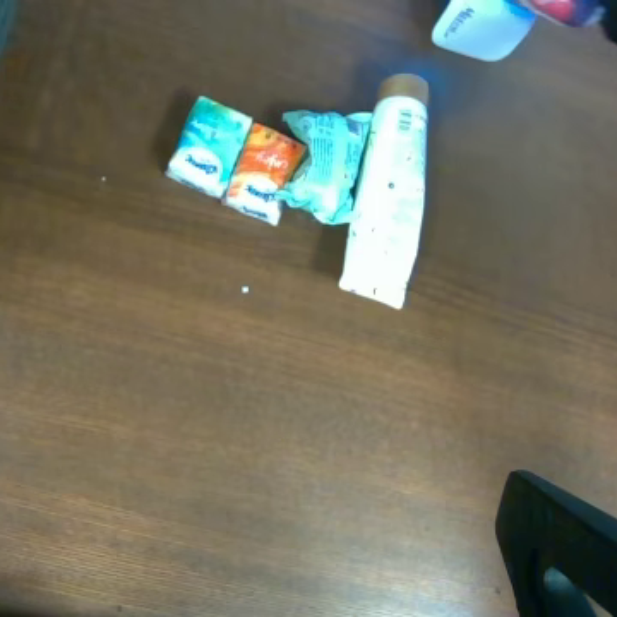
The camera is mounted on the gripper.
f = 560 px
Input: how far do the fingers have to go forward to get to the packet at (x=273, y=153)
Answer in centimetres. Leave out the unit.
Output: 40.9
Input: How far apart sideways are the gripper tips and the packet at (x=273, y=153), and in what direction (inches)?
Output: 1.5 to the right
